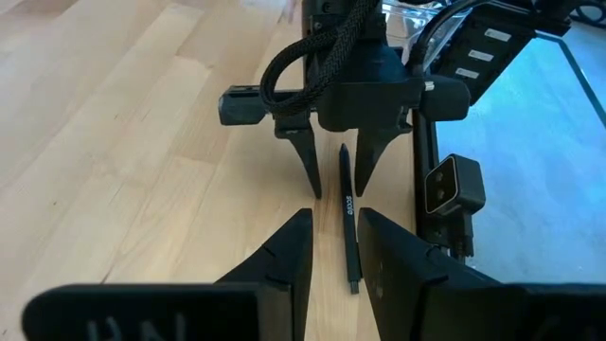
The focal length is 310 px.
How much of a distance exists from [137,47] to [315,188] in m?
0.263

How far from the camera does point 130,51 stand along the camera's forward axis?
1.116ft

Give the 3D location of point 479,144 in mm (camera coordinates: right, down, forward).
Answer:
(832, -140, 1458)

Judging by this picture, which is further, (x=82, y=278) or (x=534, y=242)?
(x=534, y=242)

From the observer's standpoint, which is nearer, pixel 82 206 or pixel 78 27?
pixel 82 206

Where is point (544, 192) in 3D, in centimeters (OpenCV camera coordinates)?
(108.1, 8.6, 137.2)

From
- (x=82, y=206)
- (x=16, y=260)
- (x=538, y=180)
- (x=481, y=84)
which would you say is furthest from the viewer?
(x=538, y=180)

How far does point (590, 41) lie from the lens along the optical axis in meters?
2.303

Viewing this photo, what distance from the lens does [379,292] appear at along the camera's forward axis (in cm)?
8.4

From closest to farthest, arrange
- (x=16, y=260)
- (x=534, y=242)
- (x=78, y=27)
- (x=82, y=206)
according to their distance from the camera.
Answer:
(x=16, y=260), (x=82, y=206), (x=78, y=27), (x=534, y=242)

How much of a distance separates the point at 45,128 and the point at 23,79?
7.0 cm

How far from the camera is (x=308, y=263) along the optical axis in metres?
0.085

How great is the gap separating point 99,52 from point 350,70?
0.978 feet

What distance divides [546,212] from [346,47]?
154.3 centimetres

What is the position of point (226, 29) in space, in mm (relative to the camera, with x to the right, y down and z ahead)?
(-102, -185, 392)

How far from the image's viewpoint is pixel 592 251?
1243mm

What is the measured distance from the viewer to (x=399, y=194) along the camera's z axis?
0.303 metres

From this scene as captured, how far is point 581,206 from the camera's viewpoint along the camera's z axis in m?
1.366

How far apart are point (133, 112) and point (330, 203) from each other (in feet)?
0.688

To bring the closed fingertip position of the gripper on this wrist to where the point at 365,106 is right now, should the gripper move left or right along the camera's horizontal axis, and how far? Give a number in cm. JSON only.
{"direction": "right", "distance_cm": 2.7}

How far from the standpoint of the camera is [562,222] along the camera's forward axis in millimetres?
1300

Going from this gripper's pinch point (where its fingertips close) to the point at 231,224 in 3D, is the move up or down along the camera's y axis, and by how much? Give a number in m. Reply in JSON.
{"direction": "down", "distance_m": 0.023}

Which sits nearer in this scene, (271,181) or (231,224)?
(231,224)

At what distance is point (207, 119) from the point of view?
30.8 cm

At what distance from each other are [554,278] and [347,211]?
1310mm

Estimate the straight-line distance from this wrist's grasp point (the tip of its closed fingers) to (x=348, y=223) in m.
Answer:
0.164

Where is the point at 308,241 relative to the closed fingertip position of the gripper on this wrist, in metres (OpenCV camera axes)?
(-0.009, -0.001, -0.027)
